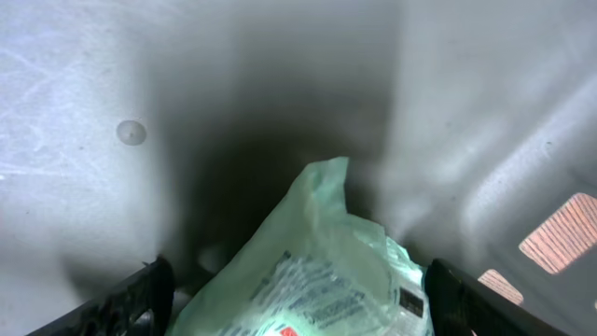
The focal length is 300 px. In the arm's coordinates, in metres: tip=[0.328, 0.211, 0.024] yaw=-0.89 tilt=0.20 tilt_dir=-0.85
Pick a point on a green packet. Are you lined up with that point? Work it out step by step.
Green packet: pixel (320, 278)
Going straight down, the gripper lands at: (296, 276)
Gap right in the picture ~ 0.004 m
Gap up in the picture ~ 0.014 m
Picture right, in the arm's axes = (cos(yaw), sin(yaw)) = (cos(-0.89), sin(-0.89)) = (0.629, -0.777)
Picture up, in the arm's axes = (-sin(yaw), cos(yaw)) = (0.777, 0.629)
Move = gap right * picture right + gap up * picture up = 0.004 * (0.629, -0.777) + 0.014 * (0.777, 0.629) = (0.013, 0.006) m
Target = tip + move = (0.328, 0.211) + (0.013, 0.006) = (0.341, 0.217) m
Length of the move = sqrt(0.013**2 + 0.006**2) = 0.014 m
Lined up (within 0.02 m)? 0.014 < 0.02, so yes
